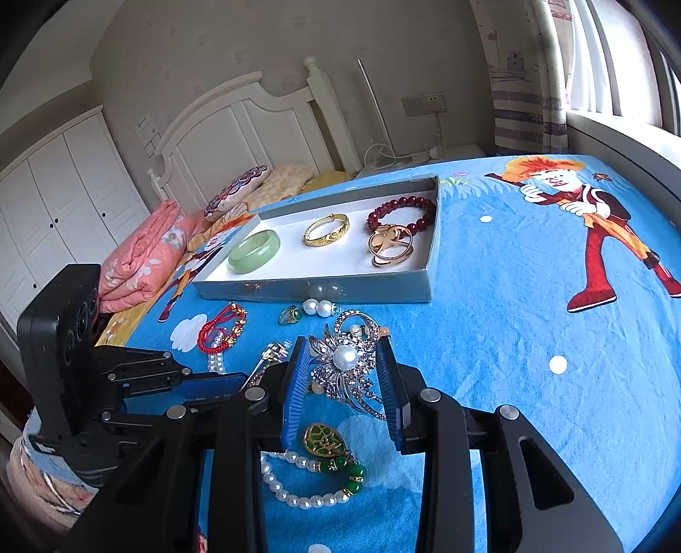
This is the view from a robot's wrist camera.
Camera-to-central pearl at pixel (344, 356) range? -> Depth: 11.1 centimetres.
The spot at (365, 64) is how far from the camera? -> Maybe 79.0 centimetres.
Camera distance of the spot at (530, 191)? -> Looks like 24.6 centimetres.
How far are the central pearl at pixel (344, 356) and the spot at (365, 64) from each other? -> The distance is about 114.3 centimetres.
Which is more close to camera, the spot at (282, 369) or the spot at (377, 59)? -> The spot at (282, 369) sits closer.
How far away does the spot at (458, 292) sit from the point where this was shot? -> Approximately 18.4 centimetres.
